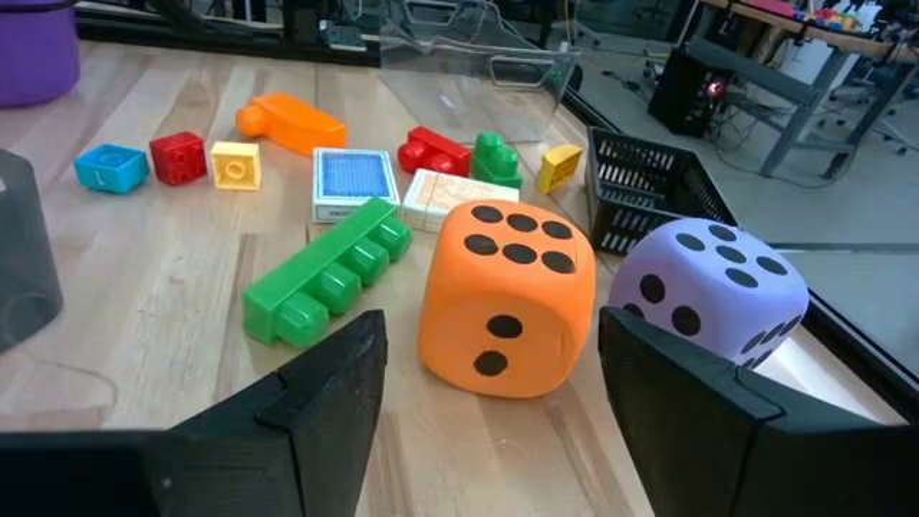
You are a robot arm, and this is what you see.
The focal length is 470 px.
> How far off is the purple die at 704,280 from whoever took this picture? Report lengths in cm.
About 24.2cm from the camera.
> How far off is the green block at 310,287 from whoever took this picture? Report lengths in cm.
About 26.8cm from the camera.
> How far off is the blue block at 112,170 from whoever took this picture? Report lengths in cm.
About 32.8cm from the camera.
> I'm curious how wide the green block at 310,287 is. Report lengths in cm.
I'd say 4.6cm.
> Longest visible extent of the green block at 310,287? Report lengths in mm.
Best guess, 125mm.
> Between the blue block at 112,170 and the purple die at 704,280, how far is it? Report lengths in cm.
Approximately 39.1cm.
